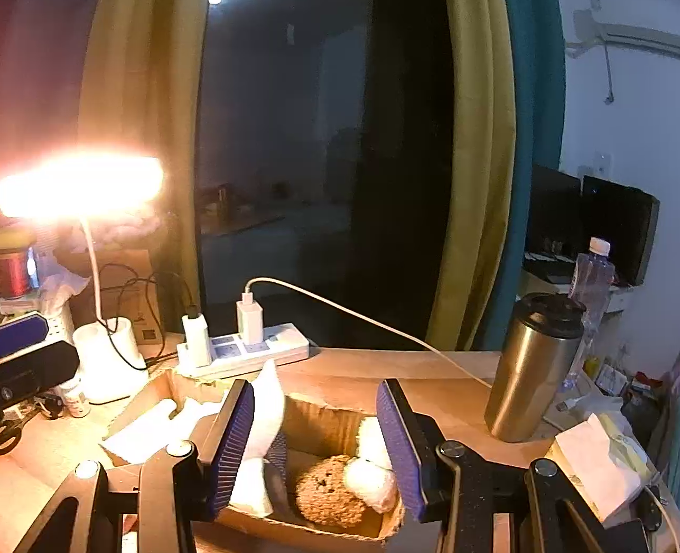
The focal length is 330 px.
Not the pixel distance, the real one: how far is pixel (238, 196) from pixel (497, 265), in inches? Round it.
~29 in
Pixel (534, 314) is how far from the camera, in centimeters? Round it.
Somewhere near 28 cm.
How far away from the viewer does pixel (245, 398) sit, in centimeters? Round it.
The depth is 10 cm.
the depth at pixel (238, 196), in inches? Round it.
Around 29 in.
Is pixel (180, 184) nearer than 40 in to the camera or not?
Yes.
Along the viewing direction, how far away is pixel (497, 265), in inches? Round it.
Pixel (497, 265) sits about 35 in away.
